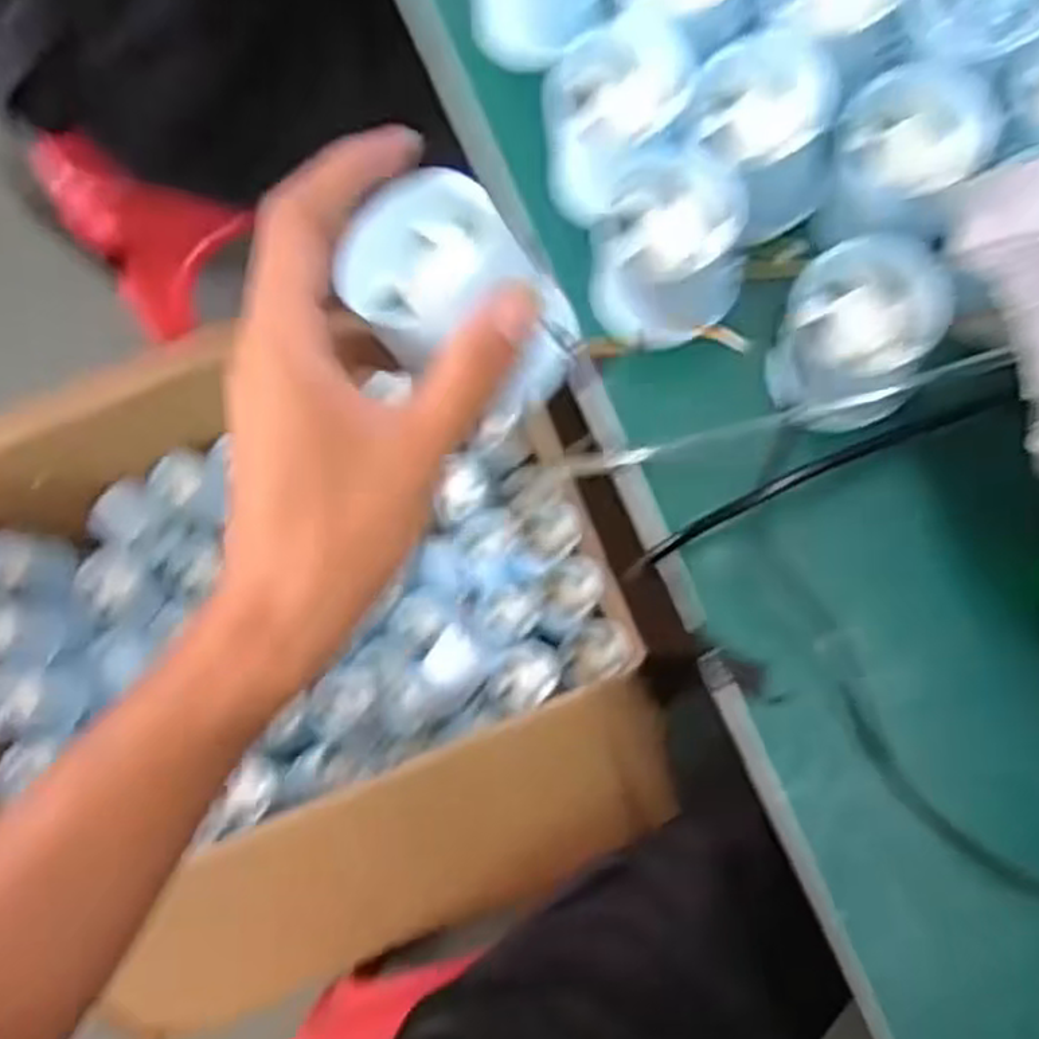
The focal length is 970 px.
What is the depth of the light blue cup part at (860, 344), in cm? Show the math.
Edges: (861, 236), (860, 427)
True size ≈ 7.4 cm
Size in the image = √((861 - 860)² + (427 - 236)²) = 191 px
Depth = focal length × true size / size in the image = 970 × 7.4 / 191 = 37.6 cm
